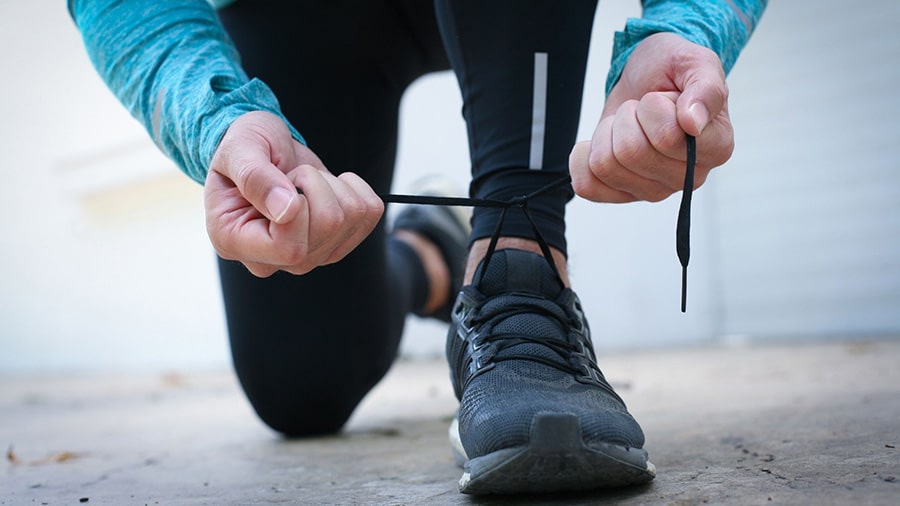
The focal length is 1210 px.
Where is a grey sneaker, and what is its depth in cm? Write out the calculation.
Location: (533, 387)
Edge pixels: (487, 257), (573, 489)
Size in pixels = sqrt((573 - 487)**2 + (489 - 257)**2) = 247 px
Real size ~ 14.7 cm
Distance from the camera = focal length * real size / size in pixels = 1210 * 14.7 / 247 = 72.0 cm
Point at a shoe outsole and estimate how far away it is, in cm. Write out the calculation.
Location: (552, 461)
Edge pixels: (458, 461), (648, 459)
Size in pixels = sqrt((648 - 458)**2 + (461 - 459)**2) = 190 px
Real size ~ 10.3 cm
Distance from the camera = focal length * real size / size in pixels = 1210 * 10.3 / 190 = 65.6 cm
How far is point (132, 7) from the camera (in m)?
0.858
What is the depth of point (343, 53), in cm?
107.2
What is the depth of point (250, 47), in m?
1.067
